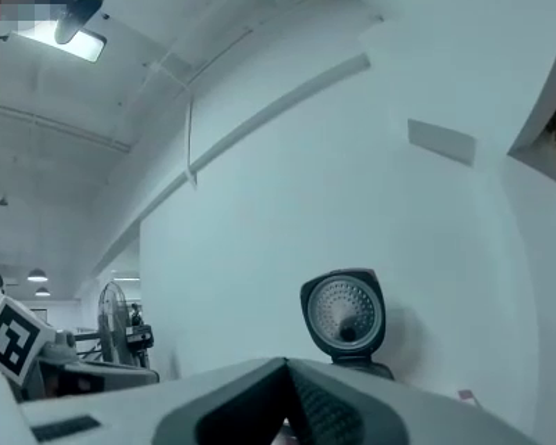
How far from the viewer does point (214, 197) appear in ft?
4.141

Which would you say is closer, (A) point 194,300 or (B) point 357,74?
(B) point 357,74

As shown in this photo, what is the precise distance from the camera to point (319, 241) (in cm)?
81.1

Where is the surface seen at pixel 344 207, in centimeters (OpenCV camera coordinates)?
(25.3, -6.2, 78.3)

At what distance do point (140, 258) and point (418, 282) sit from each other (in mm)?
2195

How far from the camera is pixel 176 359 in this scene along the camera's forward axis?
1.240m

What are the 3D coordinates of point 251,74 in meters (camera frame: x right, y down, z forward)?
(-0.175, -0.956, 1.245)

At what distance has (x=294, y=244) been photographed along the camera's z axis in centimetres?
87.3

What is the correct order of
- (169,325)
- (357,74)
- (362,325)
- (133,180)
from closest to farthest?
(362,325)
(357,74)
(169,325)
(133,180)

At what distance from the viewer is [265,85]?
1133 millimetres

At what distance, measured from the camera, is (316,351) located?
706 millimetres

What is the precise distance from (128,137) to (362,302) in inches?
123.41

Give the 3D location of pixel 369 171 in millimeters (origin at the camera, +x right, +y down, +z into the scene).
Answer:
(342, -202, 755)

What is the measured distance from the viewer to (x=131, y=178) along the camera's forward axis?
2289 millimetres

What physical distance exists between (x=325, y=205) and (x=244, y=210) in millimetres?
440

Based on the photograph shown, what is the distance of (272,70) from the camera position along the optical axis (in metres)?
1.134

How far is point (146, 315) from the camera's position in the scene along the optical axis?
1.611 meters

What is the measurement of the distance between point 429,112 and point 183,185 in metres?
1.524

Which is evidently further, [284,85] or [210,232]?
[210,232]

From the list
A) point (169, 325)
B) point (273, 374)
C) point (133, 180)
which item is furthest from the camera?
point (133, 180)

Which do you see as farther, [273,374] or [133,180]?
[133,180]

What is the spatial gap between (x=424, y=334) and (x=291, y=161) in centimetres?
88.3

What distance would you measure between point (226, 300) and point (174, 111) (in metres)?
1.859
